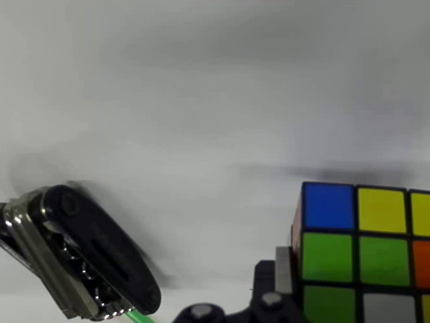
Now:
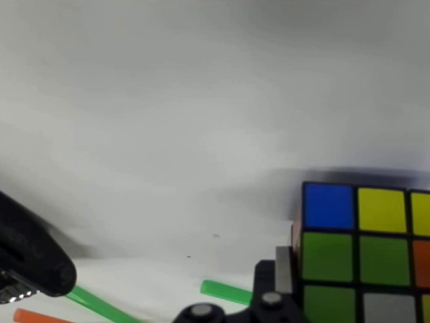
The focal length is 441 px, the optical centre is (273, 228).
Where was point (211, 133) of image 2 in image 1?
[292, 181]
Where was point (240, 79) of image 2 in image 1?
[320, 142]
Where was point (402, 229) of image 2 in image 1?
moved
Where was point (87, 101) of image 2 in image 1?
[207, 154]
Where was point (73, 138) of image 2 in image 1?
[187, 182]
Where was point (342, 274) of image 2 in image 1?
moved
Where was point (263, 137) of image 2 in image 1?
hidden
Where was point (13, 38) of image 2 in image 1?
[170, 110]
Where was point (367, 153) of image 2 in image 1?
hidden
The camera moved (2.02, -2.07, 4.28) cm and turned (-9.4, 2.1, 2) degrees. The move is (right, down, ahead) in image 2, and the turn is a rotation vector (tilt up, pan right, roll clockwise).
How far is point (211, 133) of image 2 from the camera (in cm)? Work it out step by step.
In image 1: (292, 181)
Lens distortion: small
Without the rotation = (292, 181) rotated by (9.4, -2.1, -2) degrees = (273, 106)
Shift in x = 273 − 211 = 62 px
Pixels from centre = 273 − 273 = 0 px
Depth = (focal length × move right − pixels from centre × move ahead) / shift = (441 × 2.02 − 0 × 4.28) / 62 = (890.82 − 0) / 62 = 890.82 / 62 = 14.4 cm
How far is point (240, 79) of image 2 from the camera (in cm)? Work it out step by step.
In image 1: (320, 142)
Lens distortion: small
Without the rotation = (320, 142) rotated by (9.4, -2.1, -2) degrees = (301, 63)
Shift in x = 301 − 240 = 61 px
Pixels from centre = 301 − 273 = 28 px
Depth = (focal length × move right − pixels from centre × move ahead) / shift = (441 × 2.02 − 28 × 4.28) / 61 = (890.82 − 119.84) / 61 = 770.98 / 61 = 12.6 cm
